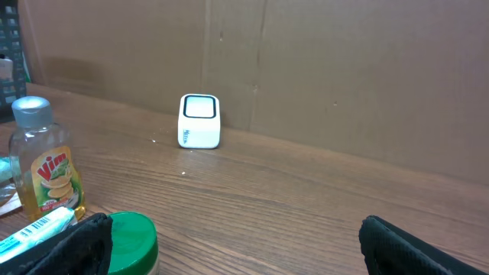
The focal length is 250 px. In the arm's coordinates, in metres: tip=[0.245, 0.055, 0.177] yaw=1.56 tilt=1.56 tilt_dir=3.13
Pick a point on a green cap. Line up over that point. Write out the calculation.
Green cap: pixel (134, 248)
Going straight down, the gripper lands: below the image
Gap right in the image ≈ -0.078 m
Gap up in the image ≈ 0.074 m
Image right, in the arm's axes = (cos(yaw), sin(yaw)) = (cos(1.56), sin(1.56)) = (0.011, 1.000)
Image up, in the arm's axes = (-sin(yaw), cos(yaw)) = (-1.000, 0.011)
Move = gap right × image right + gap up × image up = -0.078 × (0.011, 1.000) + 0.074 × (-1.000, 0.011) = (-0.075, -0.077) m
Target = tip + move = (0.245, 0.055) + (-0.075, -0.077) = (0.170, -0.022) m
Length of the move = √((-0.075)² + (-0.077)²) = 0.107 m
Lined up already (within 0.02 m)? 0.107 ≥ 0.02, so no
